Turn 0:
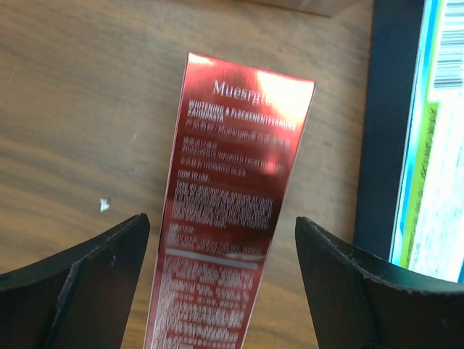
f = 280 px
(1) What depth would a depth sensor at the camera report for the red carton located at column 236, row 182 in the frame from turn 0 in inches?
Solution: Close to 5.1 inches.
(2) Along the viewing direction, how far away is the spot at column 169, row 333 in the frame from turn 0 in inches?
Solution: It's 6.1 inches away.
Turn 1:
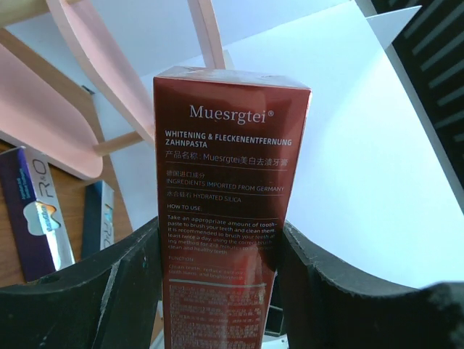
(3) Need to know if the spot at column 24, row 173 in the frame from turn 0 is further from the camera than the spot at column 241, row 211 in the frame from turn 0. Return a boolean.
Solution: true
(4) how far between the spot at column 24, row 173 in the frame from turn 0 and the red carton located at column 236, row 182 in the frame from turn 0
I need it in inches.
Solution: Straight line: 5.2 inches.
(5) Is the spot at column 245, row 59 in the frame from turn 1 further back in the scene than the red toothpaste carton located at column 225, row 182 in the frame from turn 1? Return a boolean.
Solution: true
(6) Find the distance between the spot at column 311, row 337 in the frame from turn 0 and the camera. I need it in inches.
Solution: It's roughly 8.4 inches from the lens.
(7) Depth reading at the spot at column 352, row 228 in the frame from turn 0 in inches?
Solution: The camera is 7.4 inches from the spot at column 352, row 228 in the frame from turn 0.
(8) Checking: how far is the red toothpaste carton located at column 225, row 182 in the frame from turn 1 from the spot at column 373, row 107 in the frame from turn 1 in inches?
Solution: I get 35.9 inches.
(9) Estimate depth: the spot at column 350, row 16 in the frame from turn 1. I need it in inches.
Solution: Somewhere near 37.1 inches.
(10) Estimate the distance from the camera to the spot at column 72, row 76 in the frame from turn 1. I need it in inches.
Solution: The depth is 29.9 inches.
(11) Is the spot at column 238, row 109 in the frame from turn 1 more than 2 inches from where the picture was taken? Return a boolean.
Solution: true
